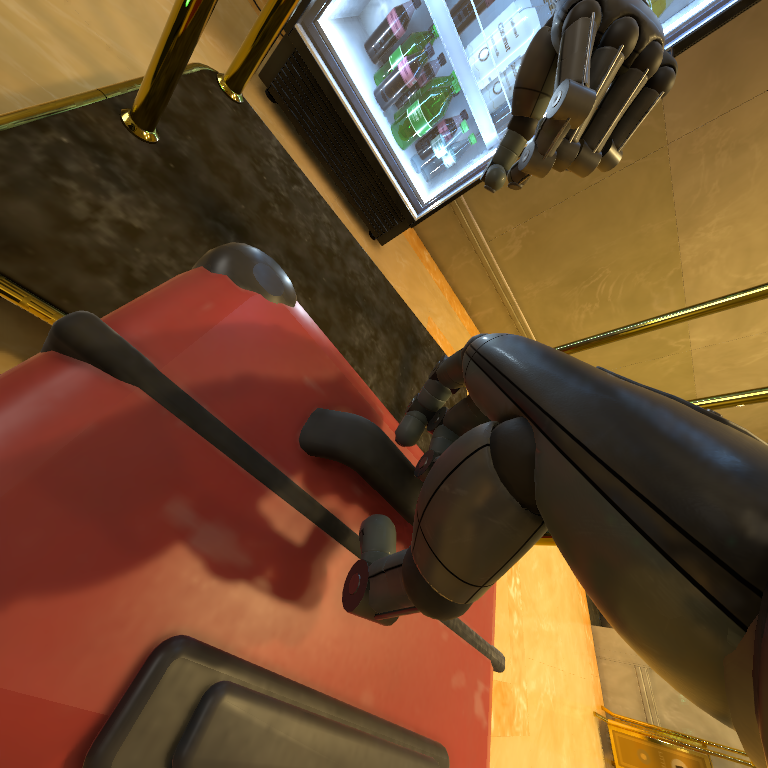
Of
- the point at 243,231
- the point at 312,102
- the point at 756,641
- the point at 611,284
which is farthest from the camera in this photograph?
the point at 611,284

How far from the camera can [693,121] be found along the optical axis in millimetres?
1258

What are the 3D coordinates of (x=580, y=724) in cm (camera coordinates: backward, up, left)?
(-177.5, -192.9, -111.3)

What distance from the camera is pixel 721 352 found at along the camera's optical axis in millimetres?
2004

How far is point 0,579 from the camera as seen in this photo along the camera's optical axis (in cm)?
8.0

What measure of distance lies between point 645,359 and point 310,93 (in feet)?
8.080

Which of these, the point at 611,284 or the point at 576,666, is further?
the point at 576,666

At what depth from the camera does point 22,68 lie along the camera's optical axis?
553mm

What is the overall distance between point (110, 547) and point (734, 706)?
5.67 inches

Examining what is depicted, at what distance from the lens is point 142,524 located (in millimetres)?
105

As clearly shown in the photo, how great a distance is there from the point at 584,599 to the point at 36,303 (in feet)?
11.564

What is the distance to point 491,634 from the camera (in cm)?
26.0

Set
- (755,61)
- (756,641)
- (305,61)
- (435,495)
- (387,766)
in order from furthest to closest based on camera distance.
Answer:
(755,61) → (305,61) → (387,766) → (435,495) → (756,641)

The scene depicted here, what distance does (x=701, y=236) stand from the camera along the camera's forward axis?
1549 millimetres

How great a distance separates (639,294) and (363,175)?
172.1 cm

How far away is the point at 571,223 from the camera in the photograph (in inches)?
63.82

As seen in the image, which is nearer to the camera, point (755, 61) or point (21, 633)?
point (21, 633)

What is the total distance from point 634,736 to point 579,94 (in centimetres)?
315.8

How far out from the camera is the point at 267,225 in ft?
2.093

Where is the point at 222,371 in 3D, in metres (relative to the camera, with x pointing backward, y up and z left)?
(-0.140, 0.006, 0.072)

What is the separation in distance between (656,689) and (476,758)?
3202mm

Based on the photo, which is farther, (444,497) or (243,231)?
(243,231)

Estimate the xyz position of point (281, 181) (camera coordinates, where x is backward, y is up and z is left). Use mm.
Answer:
(-707, 457, 231)
